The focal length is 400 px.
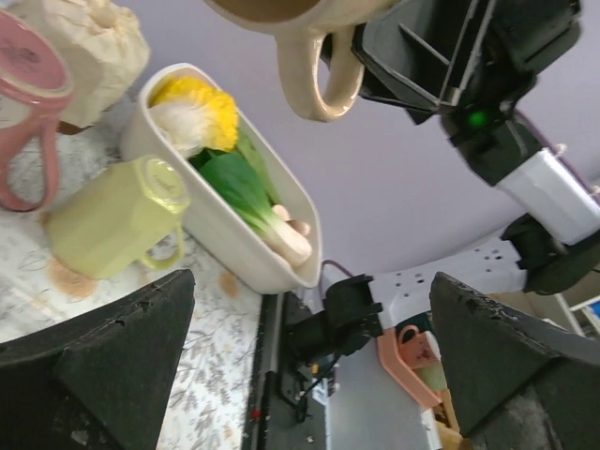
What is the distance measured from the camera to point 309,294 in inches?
27.93

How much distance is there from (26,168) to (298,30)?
1.178ft

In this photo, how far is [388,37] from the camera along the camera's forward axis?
0.184 m

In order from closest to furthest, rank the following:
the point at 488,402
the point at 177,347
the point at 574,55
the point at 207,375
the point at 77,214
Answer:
the point at 488,402 < the point at 177,347 < the point at 77,214 < the point at 207,375 < the point at 574,55

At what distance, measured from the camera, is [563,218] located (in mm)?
415

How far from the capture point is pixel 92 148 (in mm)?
475

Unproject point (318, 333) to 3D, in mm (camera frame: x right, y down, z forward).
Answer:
(26, 148, 550)

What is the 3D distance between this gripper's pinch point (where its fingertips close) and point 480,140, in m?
0.250

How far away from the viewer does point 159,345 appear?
0.118 m

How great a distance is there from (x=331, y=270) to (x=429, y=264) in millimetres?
303

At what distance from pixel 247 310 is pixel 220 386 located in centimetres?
13.2

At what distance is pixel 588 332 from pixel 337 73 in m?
4.361

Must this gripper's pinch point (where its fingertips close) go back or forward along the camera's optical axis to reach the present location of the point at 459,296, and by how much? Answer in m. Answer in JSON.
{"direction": "back", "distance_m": 0.033}

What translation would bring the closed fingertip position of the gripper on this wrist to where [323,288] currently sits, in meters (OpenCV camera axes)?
(0.043, 0.100, 0.617)

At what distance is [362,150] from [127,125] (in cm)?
43.6

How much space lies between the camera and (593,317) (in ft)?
11.648

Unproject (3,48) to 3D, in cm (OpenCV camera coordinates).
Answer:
(-20.3, -12.1, 28.2)

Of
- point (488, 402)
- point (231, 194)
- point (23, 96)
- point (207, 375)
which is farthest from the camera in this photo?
point (231, 194)

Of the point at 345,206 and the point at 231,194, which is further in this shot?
the point at 345,206

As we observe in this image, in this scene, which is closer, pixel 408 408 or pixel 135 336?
pixel 135 336

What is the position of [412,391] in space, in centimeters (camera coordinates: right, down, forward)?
(25.5, 37.8, 89.8)

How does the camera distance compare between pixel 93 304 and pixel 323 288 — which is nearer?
pixel 93 304

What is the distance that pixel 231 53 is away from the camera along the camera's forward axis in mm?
684

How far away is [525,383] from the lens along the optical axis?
3.09 inches

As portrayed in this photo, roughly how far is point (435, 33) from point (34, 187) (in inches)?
14.54

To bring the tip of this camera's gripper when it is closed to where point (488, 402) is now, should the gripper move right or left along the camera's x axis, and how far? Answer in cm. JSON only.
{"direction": "right", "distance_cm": 4.3}

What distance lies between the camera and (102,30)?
0.381 meters
